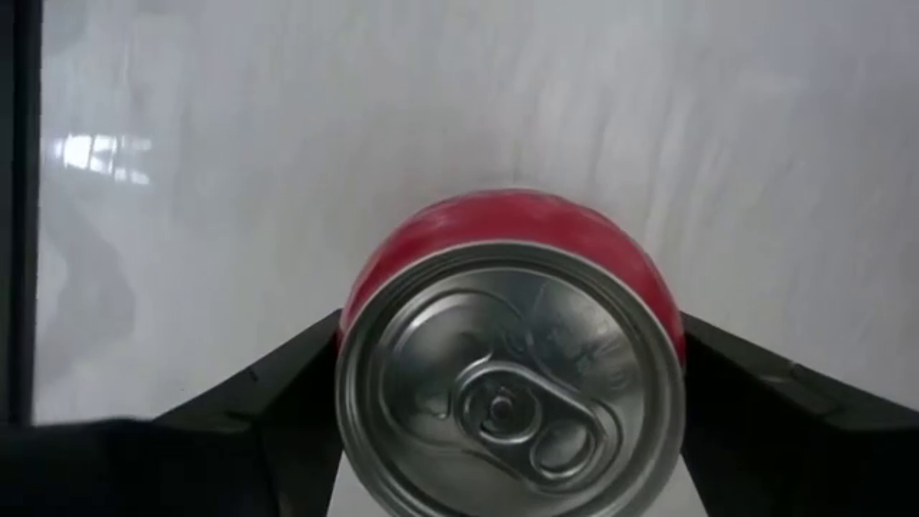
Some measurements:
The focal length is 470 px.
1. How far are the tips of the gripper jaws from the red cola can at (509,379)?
about 3.4 cm
